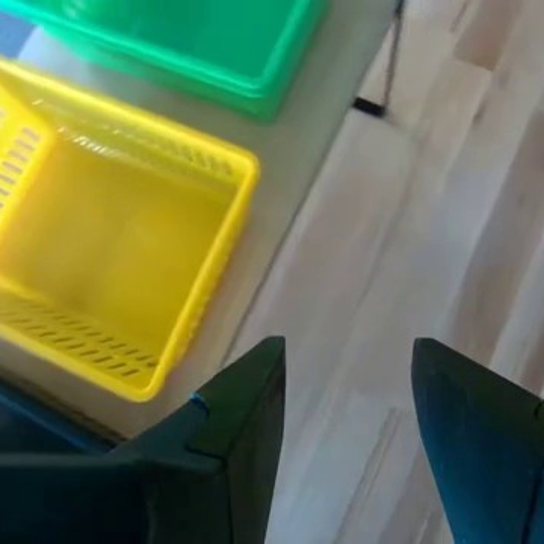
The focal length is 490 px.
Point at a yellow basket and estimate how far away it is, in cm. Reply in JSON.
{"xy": [62, 216], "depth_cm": 27.6}
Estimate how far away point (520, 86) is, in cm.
42.2
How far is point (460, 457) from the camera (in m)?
0.081
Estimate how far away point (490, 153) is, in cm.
41.3
